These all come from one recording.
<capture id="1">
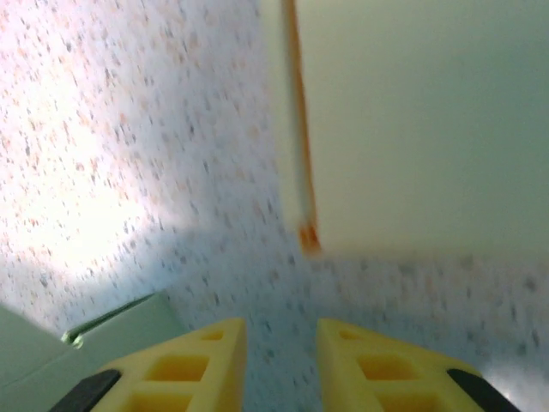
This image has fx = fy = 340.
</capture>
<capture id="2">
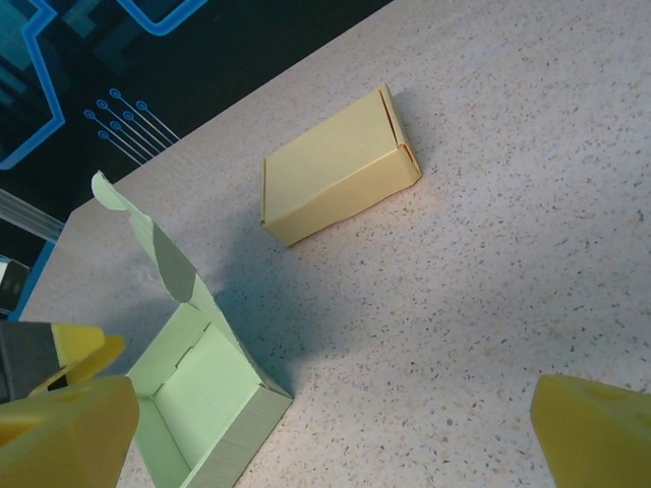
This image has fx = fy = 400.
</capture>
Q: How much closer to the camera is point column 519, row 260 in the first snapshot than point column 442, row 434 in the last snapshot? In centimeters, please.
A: 15.6
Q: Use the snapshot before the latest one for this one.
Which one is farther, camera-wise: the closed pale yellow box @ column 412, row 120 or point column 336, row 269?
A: point column 336, row 269
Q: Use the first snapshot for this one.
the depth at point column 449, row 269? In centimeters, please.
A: 8.7
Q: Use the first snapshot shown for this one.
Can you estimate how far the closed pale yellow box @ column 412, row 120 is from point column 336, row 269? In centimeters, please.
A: 6.3
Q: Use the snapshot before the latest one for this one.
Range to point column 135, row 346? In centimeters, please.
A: 11.8
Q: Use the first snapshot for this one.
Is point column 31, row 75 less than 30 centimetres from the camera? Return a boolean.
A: True
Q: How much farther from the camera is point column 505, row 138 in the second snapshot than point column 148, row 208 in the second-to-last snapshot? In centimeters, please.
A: 18.6
